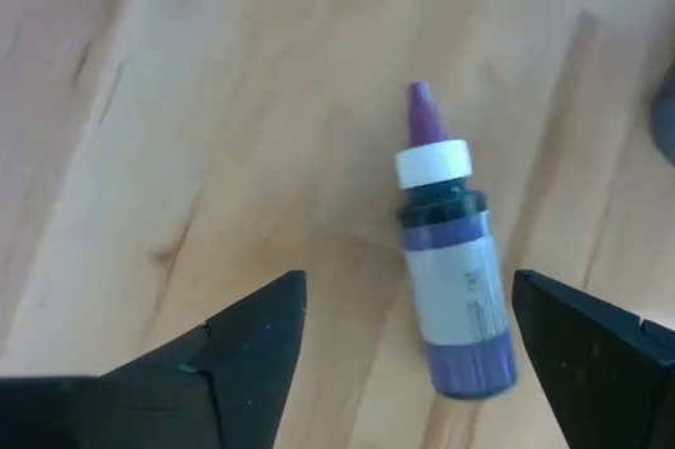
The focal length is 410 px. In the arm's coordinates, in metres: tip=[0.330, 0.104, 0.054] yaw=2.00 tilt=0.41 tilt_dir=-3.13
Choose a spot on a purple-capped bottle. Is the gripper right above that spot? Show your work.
Purple-capped bottle: at (451, 255)
Where the gripper would land: (380, 270)
Gap right in the picture ≈ 0.022 m
Gap up in the picture ≈ 0.009 m
Picture right, in the arm's axes = (cos(yaw), sin(yaw)) = (cos(2.00), sin(2.00)) = (-0.416, 0.909)
Picture up, in the arm's axes = (-sin(yaw), cos(yaw)) = (-0.909, -0.416)
Move = gap right · picture right + gap up · picture up = 0.022 · (-0.416, 0.909) + 0.009 · (-0.909, -0.416) = (-0.017, 0.016) m
Target = tip + move = (0.330, 0.104) + (-0.017, 0.016) = (0.313, 0.120) m
Length of the move = √((-0.017)² + 0.016²) = 0.023 m
Lined up (within 0.02 m)? 0.023 ≥ 0.02, so no
